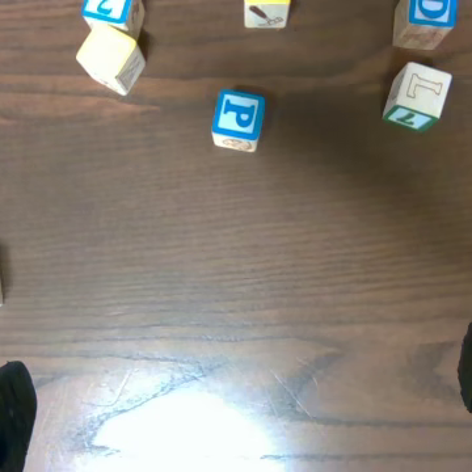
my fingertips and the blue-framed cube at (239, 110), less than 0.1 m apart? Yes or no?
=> No
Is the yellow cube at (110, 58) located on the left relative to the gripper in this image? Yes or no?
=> Yes
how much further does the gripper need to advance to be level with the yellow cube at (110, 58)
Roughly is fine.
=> 9 in
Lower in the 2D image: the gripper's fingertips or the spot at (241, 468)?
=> The spot at (241, 468)
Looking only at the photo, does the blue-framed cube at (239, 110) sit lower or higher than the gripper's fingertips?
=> Higher
